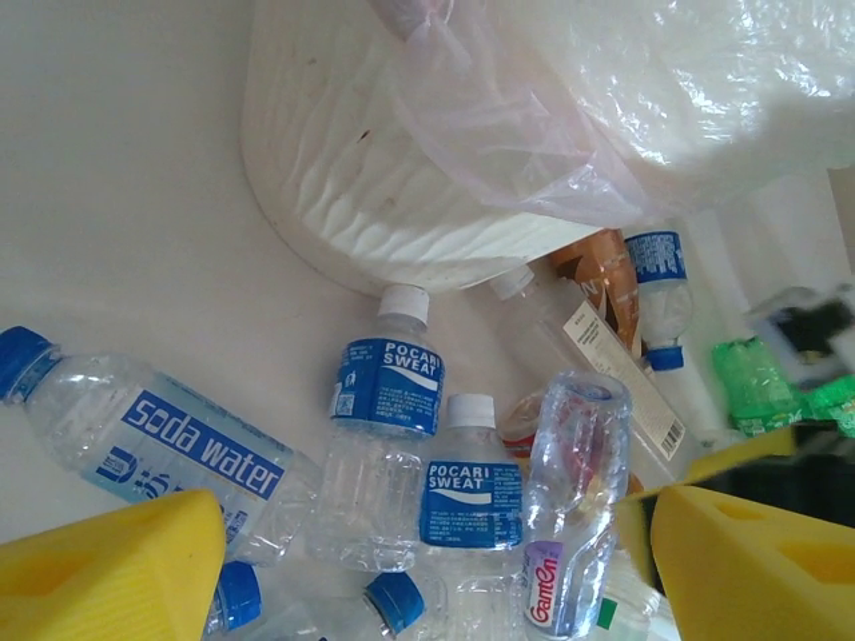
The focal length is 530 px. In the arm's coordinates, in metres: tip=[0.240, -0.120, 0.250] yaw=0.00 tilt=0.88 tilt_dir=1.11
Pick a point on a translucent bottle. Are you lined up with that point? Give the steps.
Translucent bottle: pixel (120, 423)
Spot straight below the gripper: (256, 499)
Offset right in the picture ≈ -0.061 m
Offset up in the picture ≈ 0.033 m
Picture right, in the arm's axes = (cos(yaw), sin(yaw)) = (cos(0.00), sin(0.00)) = (1.000, 0.000)
Picture up, in the arm's axes = (-sin(yaw), cos(yaw)) = (0.000, 1.000)
Move = offset right × picture right + offset up × picture up = -0.061 × (1.000, 0.000) + 0.033 × (0.000, 1.000) = (-0.061, 0.033) m
Goal = tip + move = (0.240, -0.120) + (-0.061, 0.033) = (0.179, -0.087) m
Distance to move = √((-0.061)² + 0.033²) = 0.069 m
Lined up (within 0.02 m)? 0.069 ≥ 0.02, so no
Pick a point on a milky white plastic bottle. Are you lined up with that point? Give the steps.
Milky white plastic bottle: pixel (470, 524)
Spot straight below the gripper: (256, 499)
Offset right in the picture ≈ 0.117 m
Offset up in the picture ≈ -0.014 m
Picture right, in the arm's axes = (cos(yaw), sin(yaw)) = (cos(0.00), sin(0.00)) = (1.000, 0.000)
Picture up, in the arm's axes = (-sin(yaw), cos(yaw)) = (0.000, 1.000)
Move = offset right × picture right + offset up × picture up = 0.117 × (1.000, 0.000) + (-0.014) × (0.000, 1.000) = (0.117, -0.014) m
Goal = tip + move = (0.240, -0.120) + (0.117, -0.014) = (0.357, -0.134) m
Distance to move = √(0.117² + (-0.014)²) = 0.118 m
Lined up (within 0.02 m)? 0.118 ≥ 0.02, so no
